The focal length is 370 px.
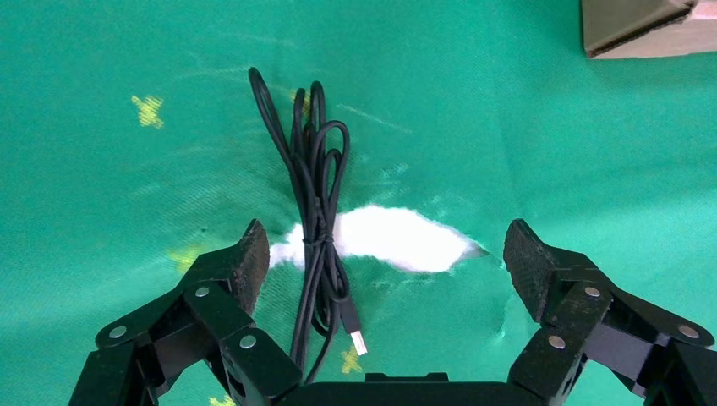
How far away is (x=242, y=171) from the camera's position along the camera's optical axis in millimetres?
175

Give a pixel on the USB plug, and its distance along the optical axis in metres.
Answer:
[355,335], 0.179 metres

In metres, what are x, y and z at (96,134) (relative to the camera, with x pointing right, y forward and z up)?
(-0.119, 0.165, 0.033)

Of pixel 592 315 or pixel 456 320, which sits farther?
pixel 456 320

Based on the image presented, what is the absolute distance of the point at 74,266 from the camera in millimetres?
166

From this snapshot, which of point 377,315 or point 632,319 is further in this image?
point 377,315

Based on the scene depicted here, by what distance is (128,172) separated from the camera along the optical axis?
0.549 feet

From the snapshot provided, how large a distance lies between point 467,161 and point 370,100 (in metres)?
0.057

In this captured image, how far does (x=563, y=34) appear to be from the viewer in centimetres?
18.9

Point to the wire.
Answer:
[319, 241]

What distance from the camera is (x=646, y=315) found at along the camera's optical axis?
0.306 ft

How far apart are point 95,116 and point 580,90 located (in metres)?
0.236

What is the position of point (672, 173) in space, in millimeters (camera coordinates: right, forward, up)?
(171, 200, 18)

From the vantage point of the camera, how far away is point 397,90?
18.0cm

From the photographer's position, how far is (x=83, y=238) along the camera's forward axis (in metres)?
0.166

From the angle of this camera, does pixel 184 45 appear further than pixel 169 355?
Yes

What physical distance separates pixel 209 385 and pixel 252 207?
3.47 inches

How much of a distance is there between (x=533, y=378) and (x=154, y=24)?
0.643ft

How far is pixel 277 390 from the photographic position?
0.231 feet
